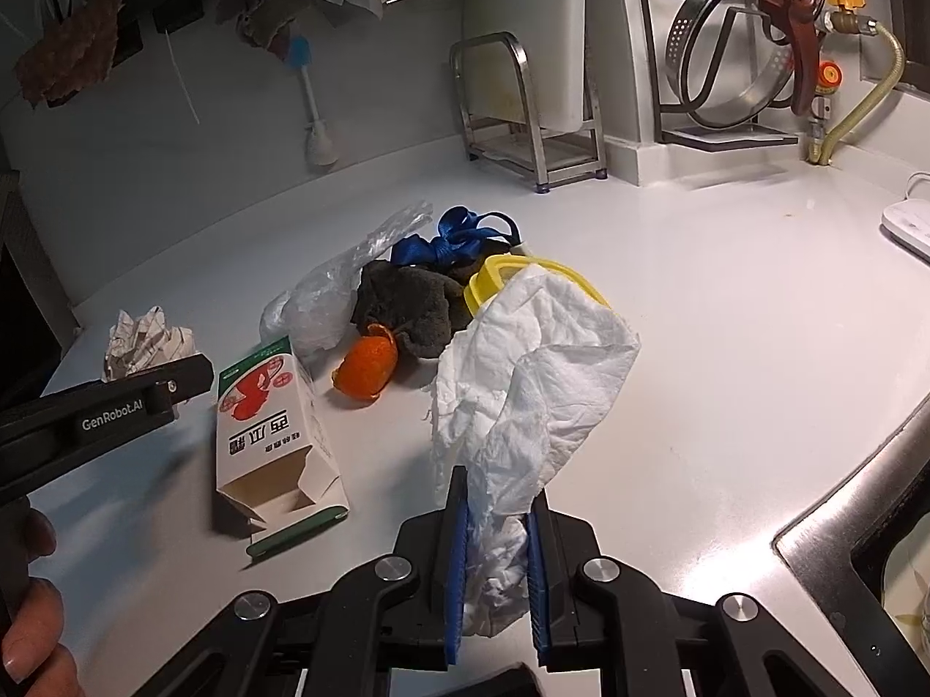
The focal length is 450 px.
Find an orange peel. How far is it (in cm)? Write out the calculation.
Position in the image: (367, 367)
Edge pixels: (346, 396), (393, 333)
Apparent span = √((393 - 346)² + (396 - 333)²) = 79 px
Actual span ≈ 4.0 cm
Distance = focal length × actual span / apparent span = 450 × 4.0 / 79 = 22.8 cm
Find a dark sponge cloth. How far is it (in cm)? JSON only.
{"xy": [411, 305], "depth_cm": 22.8}
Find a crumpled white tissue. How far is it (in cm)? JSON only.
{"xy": [536, 378], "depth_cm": 11.6}
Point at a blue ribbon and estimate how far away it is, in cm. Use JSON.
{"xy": [455, 236], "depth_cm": 25.2}
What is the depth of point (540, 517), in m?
0.094
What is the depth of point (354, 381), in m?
0.220
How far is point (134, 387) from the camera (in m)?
0.112
